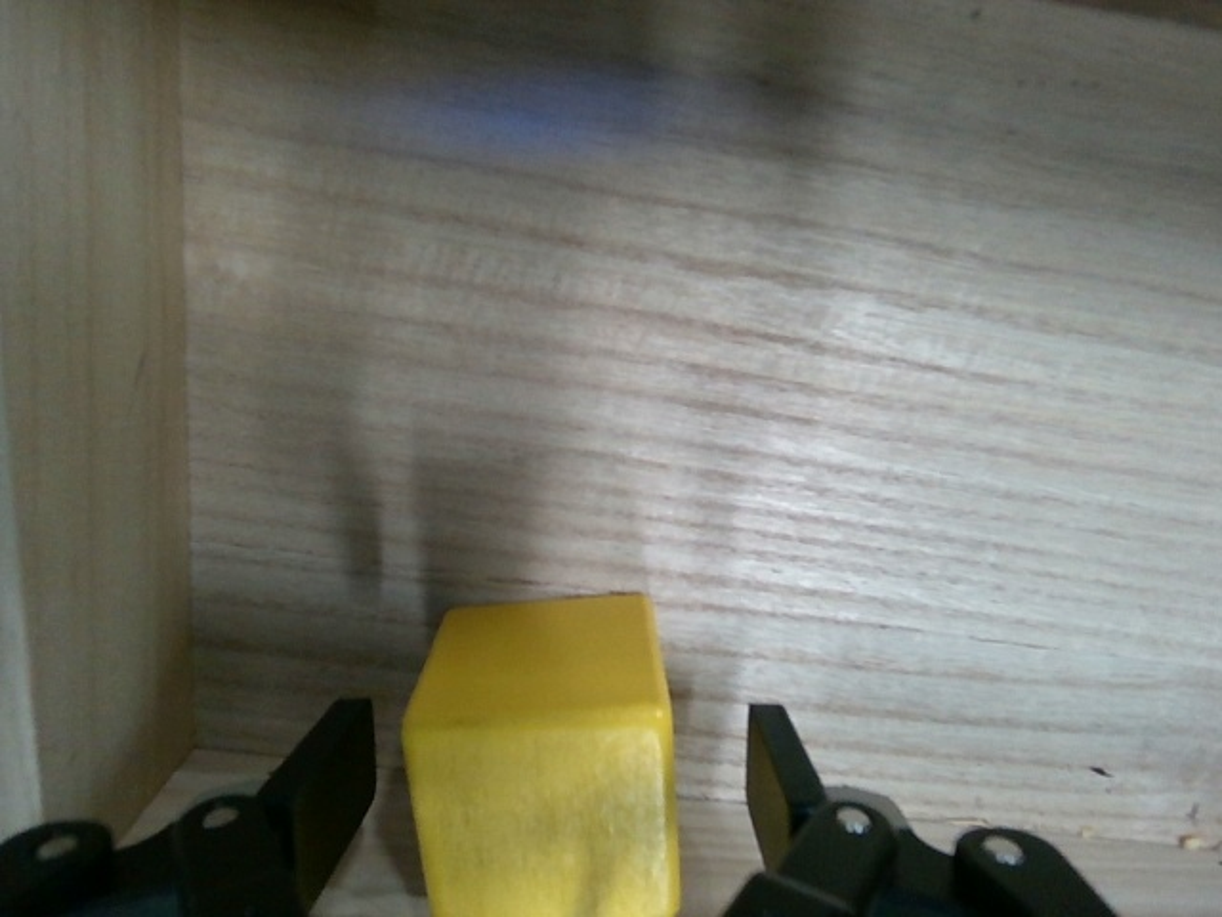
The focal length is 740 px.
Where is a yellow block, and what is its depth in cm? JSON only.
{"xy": [537, 725], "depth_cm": 13.2}
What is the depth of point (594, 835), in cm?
13.6
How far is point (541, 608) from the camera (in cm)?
17.0
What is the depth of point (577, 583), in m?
0.17
